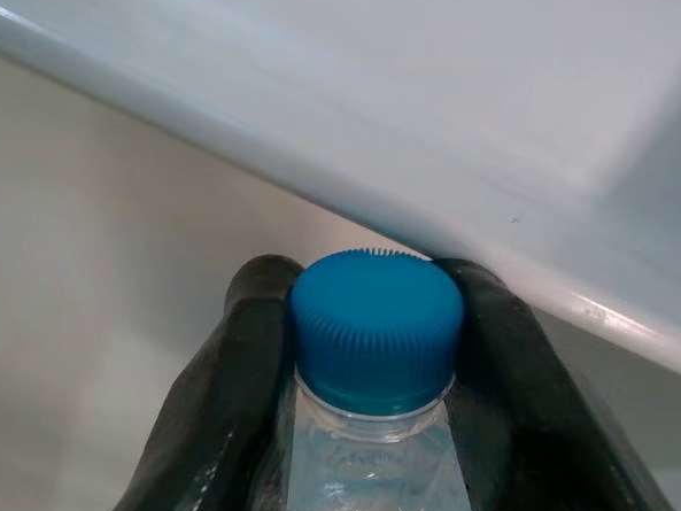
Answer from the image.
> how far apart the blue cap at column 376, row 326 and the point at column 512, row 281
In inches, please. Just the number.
1.2
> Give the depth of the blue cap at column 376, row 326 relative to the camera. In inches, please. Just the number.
2.9
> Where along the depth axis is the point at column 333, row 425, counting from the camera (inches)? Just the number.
3.2
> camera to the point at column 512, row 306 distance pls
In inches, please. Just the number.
2.9
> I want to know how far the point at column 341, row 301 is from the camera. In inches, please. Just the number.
3.0
